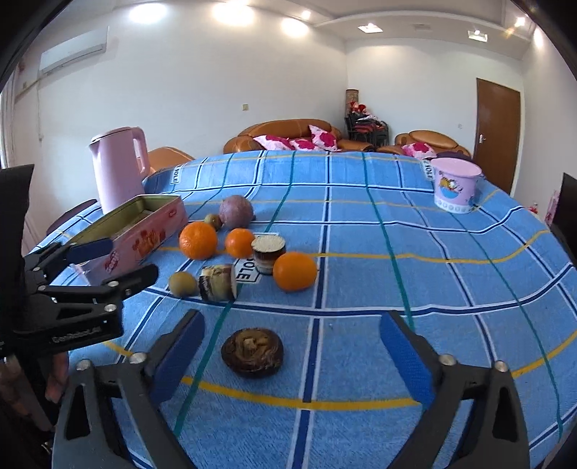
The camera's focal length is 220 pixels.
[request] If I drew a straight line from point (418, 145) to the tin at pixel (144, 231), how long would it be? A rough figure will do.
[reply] 357 cm
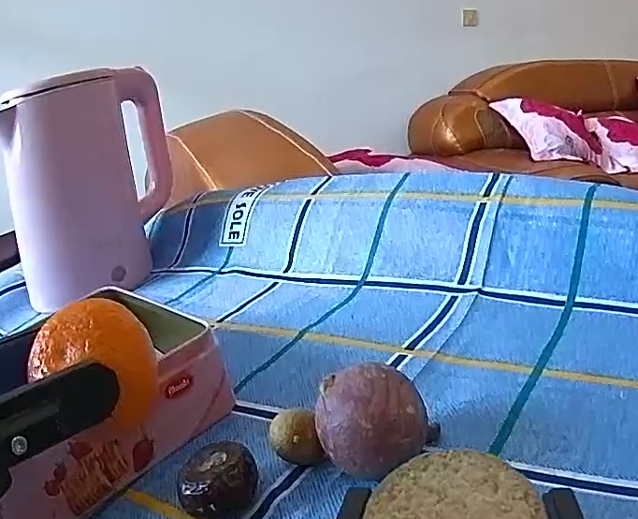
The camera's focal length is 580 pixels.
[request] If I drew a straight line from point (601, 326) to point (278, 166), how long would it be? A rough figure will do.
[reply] 104 cm
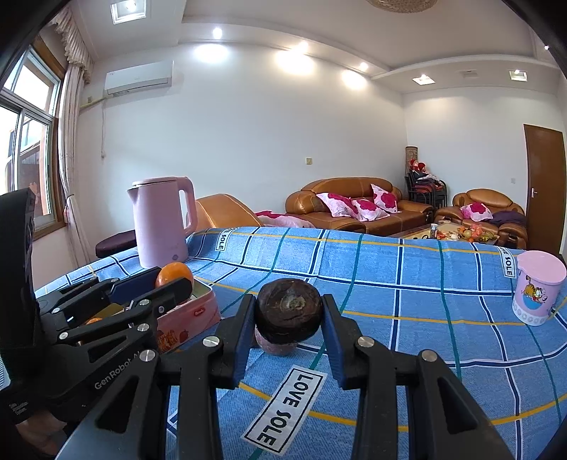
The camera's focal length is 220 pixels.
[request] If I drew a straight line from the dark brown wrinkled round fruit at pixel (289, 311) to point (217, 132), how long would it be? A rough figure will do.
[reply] 249 cm
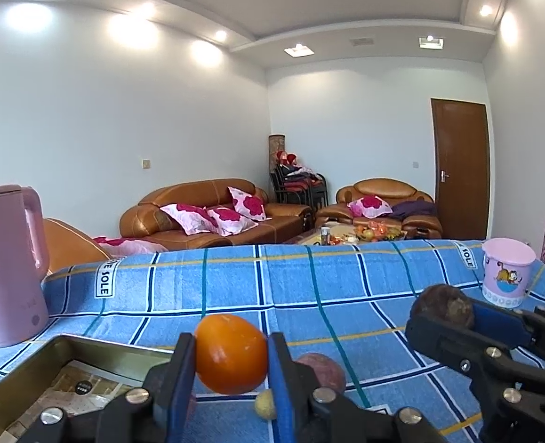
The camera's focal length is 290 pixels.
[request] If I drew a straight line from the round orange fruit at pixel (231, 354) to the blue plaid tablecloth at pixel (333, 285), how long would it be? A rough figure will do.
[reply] 32 cm
